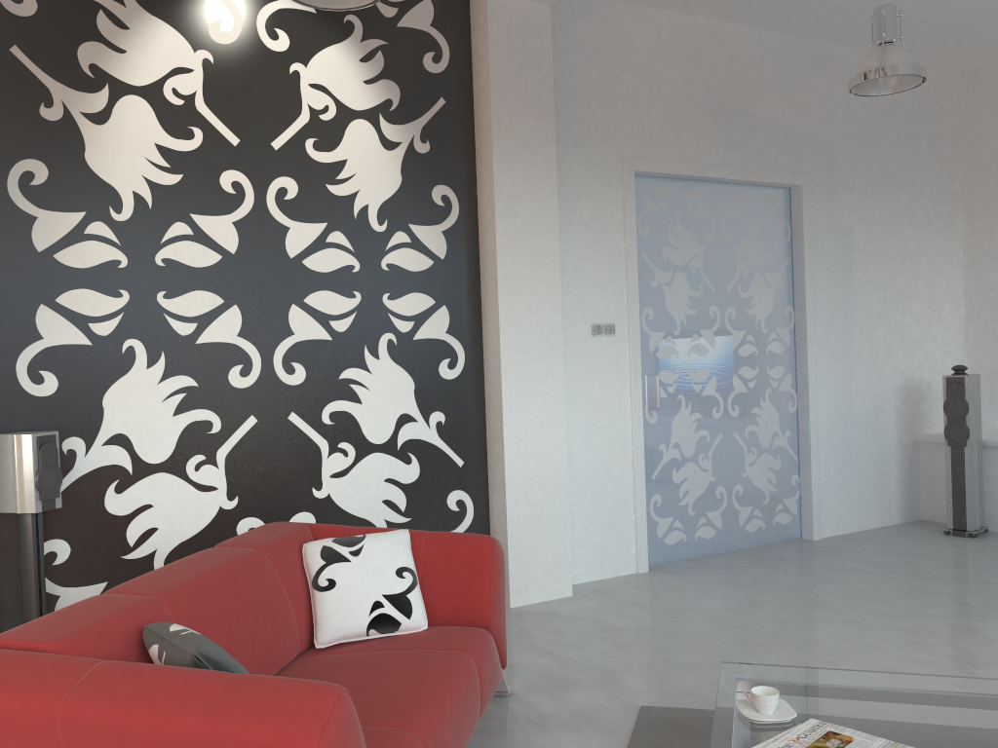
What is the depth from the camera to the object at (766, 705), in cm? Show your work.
Edge pixels: (736, 699), (797, 714)
True span across the line of sight ≈ 18.0 cm
Span in pixels = √((797 - 736)² + (714 - 699)²) = 63 px
Focal length ≈ 860 px
Depth = focal length · true span / span in pixels = 860 · 18.0 / 63 = 245.7 cm
